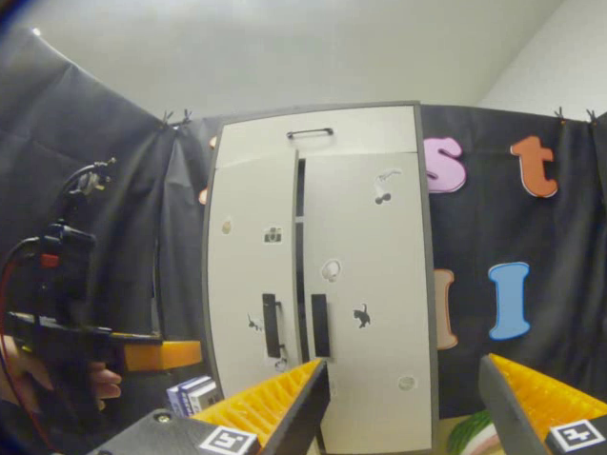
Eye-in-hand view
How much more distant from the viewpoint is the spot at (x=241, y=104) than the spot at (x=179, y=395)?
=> approximately 2.03 metres
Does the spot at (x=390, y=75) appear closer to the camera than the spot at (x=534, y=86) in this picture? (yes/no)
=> no
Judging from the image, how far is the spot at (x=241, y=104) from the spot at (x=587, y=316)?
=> approximately 3.11 metres
